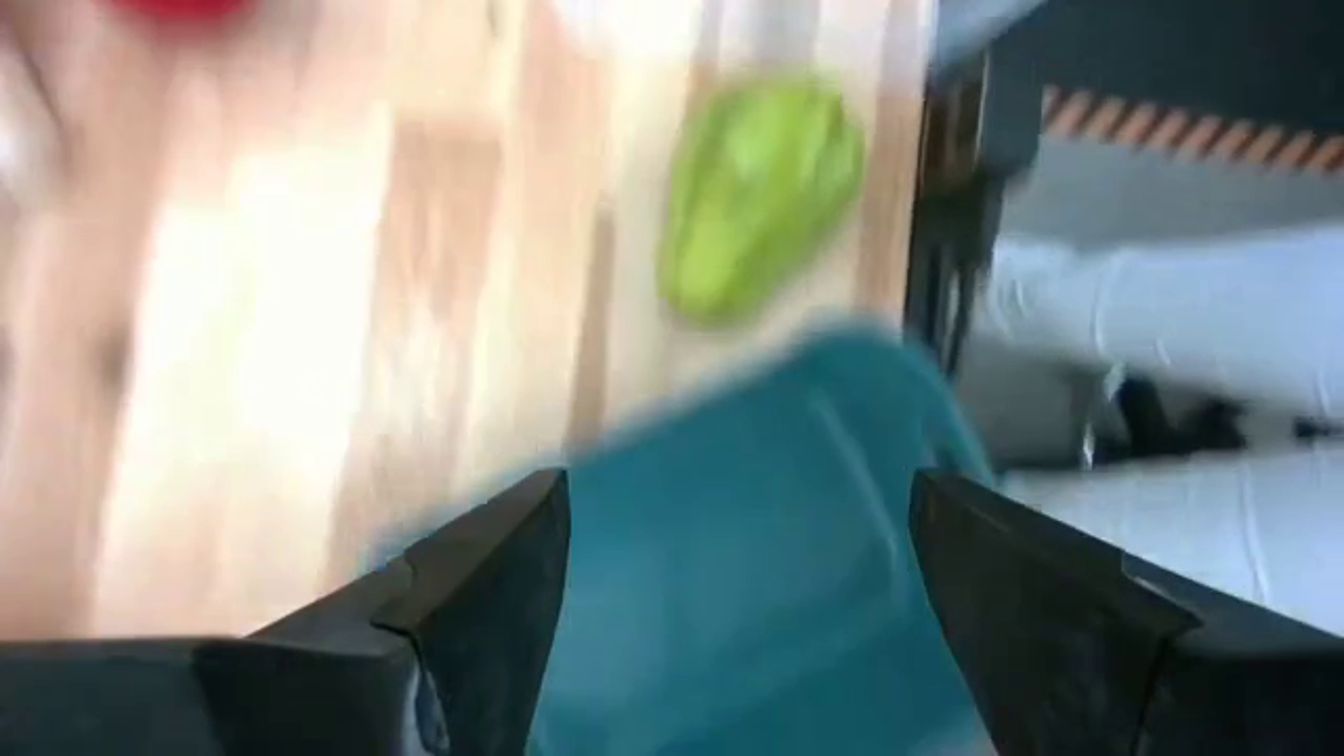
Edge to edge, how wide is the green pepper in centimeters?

9.7 centimetres.

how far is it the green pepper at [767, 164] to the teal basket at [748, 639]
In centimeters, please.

19.6 centimetres.

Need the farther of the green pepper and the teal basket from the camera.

The teal basket.

